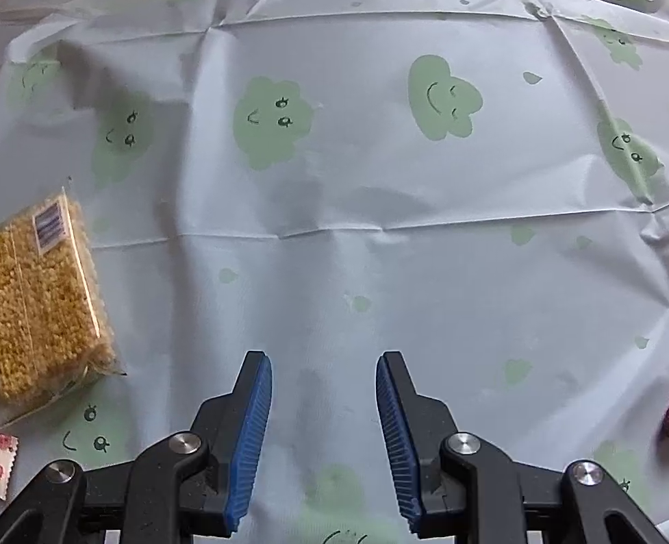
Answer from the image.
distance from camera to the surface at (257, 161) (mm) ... 202
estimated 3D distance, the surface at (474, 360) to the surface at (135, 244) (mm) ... 161
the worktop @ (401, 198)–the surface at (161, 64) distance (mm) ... 179
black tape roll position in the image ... No black tape roll in view.
